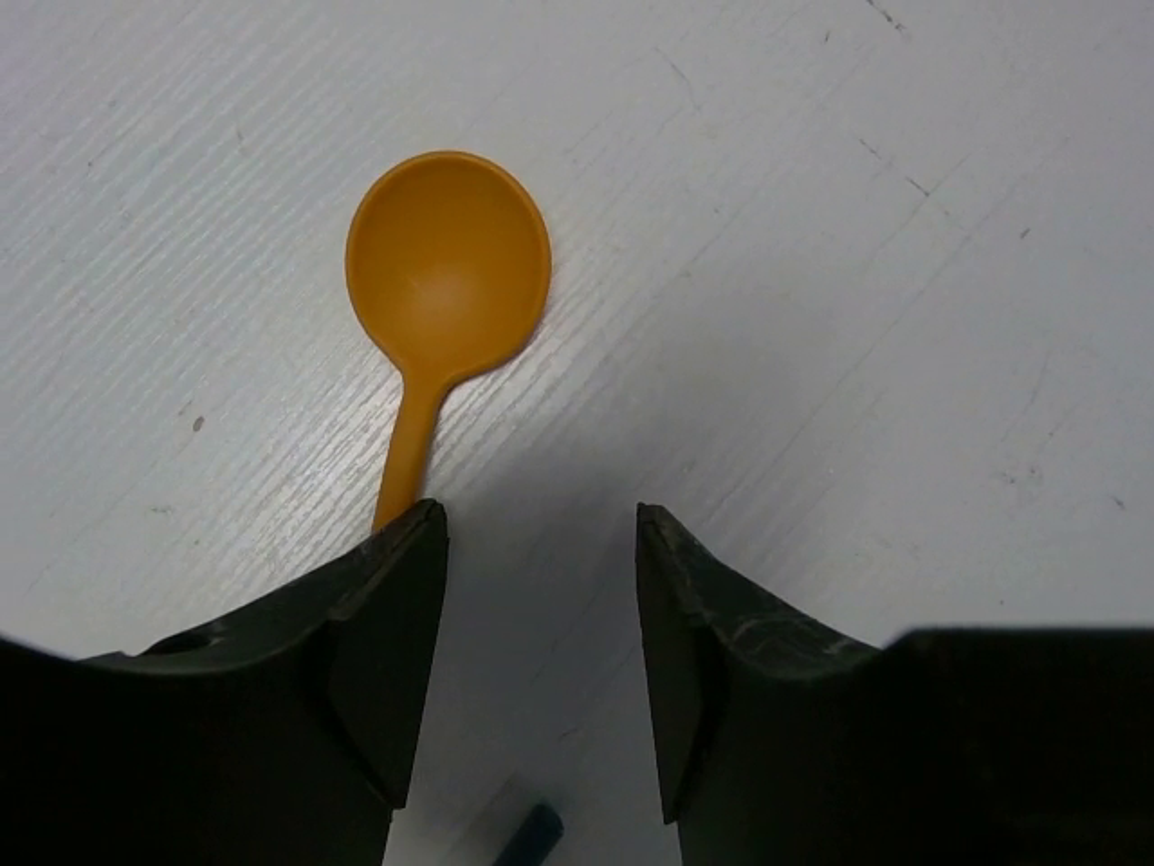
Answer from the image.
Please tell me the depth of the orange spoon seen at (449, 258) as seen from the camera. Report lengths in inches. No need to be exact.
About 6 inches.
